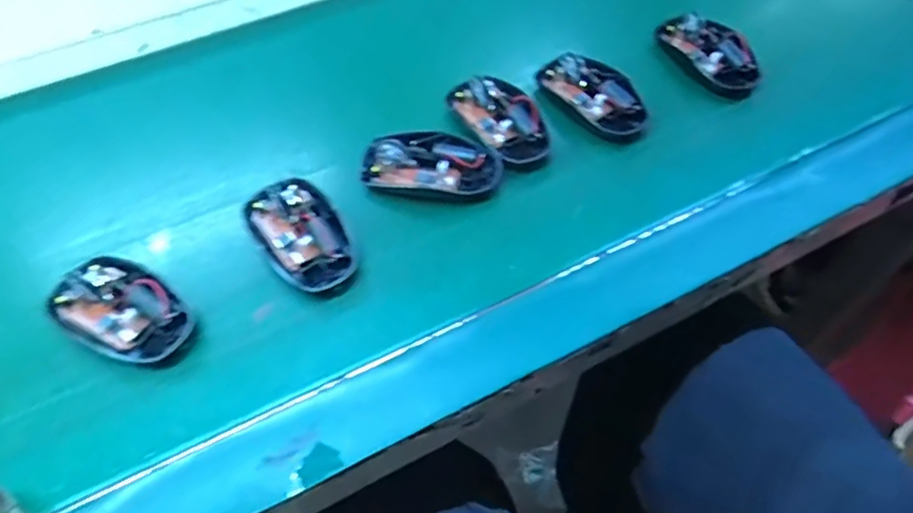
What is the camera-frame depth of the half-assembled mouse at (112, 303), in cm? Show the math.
Opposite edges: (68, 273), (175, 353)
Real size across the line of sight ≈ 8.7 cm
Size in pixels = √((175 - 68)² + (353 - 273)²) = 134 px
Focal length ≈ 590 px
Depth = focal length × real size / size in pixels = 590 × 8.7 / 134 = 38.3 cm
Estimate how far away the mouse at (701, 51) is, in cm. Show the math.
Opposite edges: (666, 20), (756, 87)
Real size across the line of sight ≈ 9.9 cm
Size in pixels = √((756 - 666)² + (87 - 20)²) = 112 px
Depth = focal length × real size / size in pixels = 590 × 9.9 / 112 = 52.2 cm
